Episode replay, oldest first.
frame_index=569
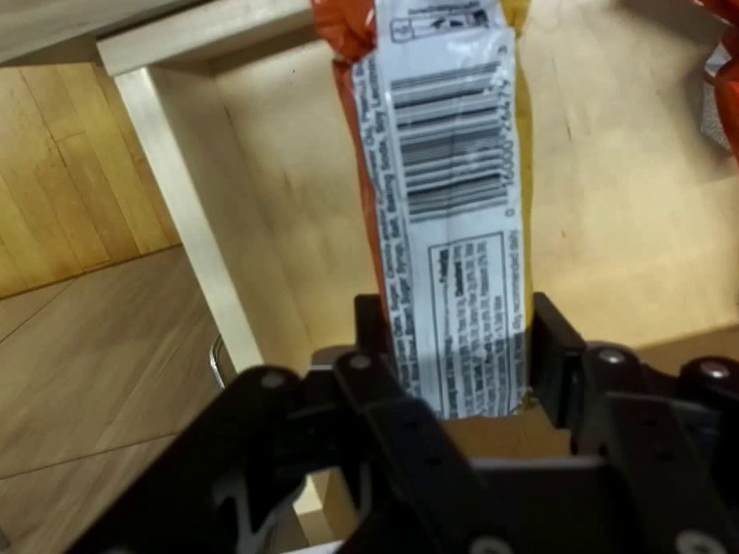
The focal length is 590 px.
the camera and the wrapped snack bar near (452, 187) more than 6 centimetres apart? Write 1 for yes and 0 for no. 1
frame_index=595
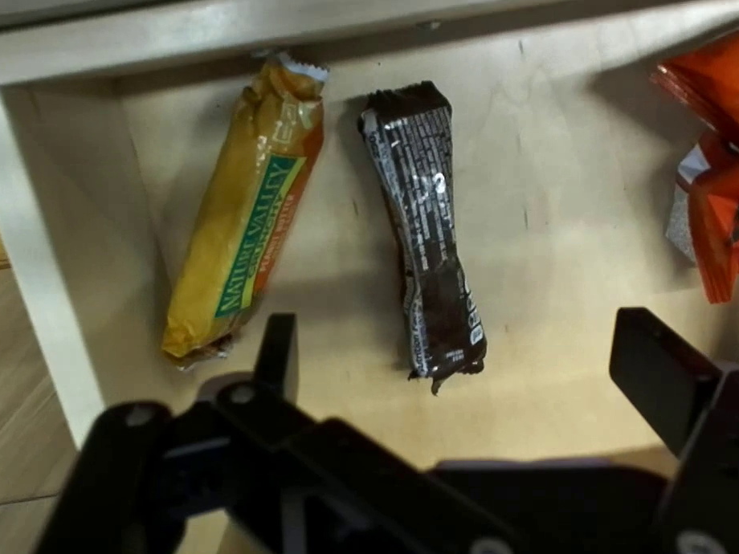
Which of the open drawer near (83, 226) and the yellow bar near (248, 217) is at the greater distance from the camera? The yellow bar
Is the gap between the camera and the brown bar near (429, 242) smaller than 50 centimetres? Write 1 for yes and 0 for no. 1
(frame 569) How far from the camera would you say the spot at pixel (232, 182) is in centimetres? Approx. 26.5 centimetres
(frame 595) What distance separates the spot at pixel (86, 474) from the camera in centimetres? Approx. 8.9 centimetres
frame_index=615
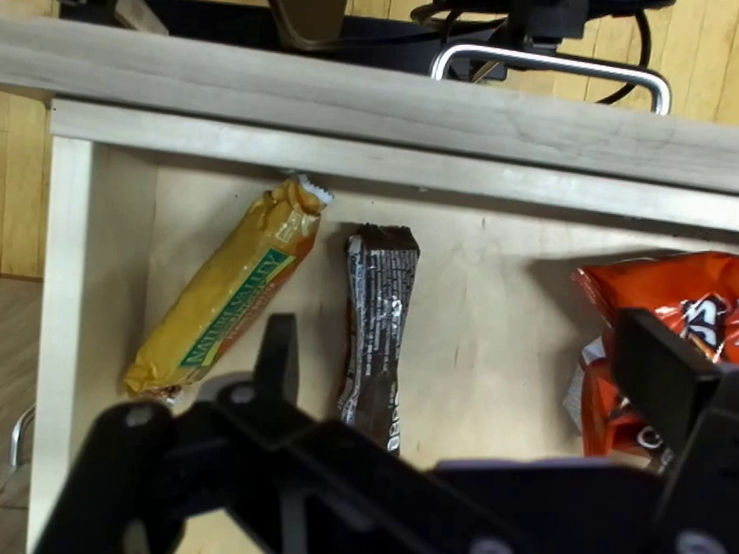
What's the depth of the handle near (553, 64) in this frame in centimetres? Approx. 24.8 centimetres
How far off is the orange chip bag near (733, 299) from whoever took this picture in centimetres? Approx. 26.5 centimetres
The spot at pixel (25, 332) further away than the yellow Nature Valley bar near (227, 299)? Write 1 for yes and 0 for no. 1
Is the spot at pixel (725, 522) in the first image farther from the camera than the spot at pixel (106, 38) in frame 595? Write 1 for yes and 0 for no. 0
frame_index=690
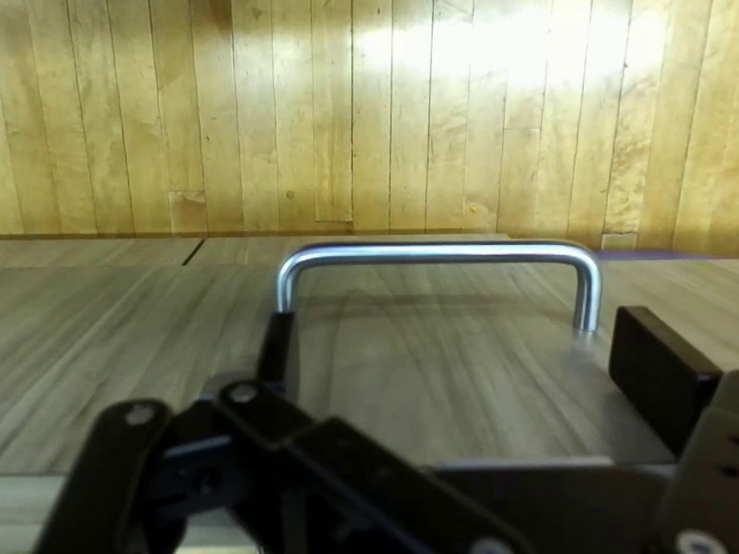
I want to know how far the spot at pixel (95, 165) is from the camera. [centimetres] Approx. 88.1 centimetres
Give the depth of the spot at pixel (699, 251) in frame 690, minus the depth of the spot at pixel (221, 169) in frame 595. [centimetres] 78.2 centimetres
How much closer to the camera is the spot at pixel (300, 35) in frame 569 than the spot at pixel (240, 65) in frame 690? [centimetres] 57.5 centimetres
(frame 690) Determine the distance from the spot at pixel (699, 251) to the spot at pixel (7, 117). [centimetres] Approx. 110.9 centimetres
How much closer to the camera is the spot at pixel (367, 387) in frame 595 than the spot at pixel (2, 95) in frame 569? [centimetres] 66.2 centimetres
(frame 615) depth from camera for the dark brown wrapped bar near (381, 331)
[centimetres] Approx. 24.2 centimetres
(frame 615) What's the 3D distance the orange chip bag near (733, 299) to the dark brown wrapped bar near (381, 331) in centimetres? Approx. 15.8 centimetres
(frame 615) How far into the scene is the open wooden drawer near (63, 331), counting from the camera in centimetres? Approx. 19.7 centimetres
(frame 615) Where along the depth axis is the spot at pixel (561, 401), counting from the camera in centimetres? Approx. 31.9 centimetres
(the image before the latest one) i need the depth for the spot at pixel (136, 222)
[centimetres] Approx. 25.2 centimetres
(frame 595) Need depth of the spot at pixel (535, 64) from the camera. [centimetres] Approx. 23.8 centimetres
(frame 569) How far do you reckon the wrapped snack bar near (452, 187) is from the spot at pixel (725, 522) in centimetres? Approx. 8.5 centimetres
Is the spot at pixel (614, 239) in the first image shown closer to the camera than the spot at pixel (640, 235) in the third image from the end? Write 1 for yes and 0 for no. 0
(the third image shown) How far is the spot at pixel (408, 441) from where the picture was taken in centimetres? Approx. 31.5 centimetres
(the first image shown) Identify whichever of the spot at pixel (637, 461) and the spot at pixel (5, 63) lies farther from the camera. The spot at pixel (5, 63)
